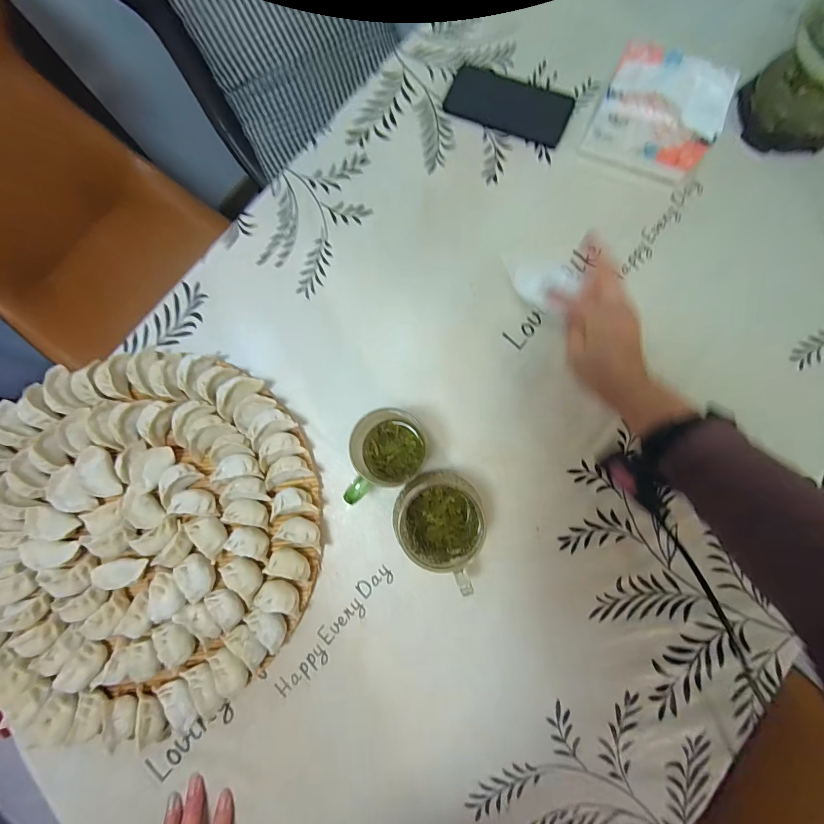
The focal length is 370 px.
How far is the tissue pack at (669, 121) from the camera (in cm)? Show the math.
Opposite edges: (680, 51), (638, 173)
Real size across the view: about 15.1 cm
Size in the image = sqrt((680 - 638)^2 + (173 - 51)^2) = 129 px
Distance = focal length * real size / size in the image = 370 * 15.1 / 129 = 43.3 cm
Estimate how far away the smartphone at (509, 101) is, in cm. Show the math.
Opposite edges: (449, 85), (567, 124)
Real size across the view: about 15.9 cm
Size in the image = sqrt((567 - 449)^2 + (124 - 85)^2) = 124 px
Distance = focal length * real size / size in the image = 370 * 15.9 / 124 = 47.4 cm
